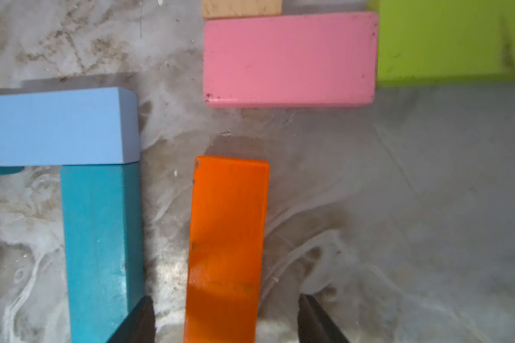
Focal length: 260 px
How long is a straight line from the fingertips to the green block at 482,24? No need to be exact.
5 inches
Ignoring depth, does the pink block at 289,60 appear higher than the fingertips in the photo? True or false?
true
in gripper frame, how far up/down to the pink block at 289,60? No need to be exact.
up: 3 inches
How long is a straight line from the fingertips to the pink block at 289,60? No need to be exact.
3 inches
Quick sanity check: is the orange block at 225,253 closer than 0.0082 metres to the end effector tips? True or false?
false
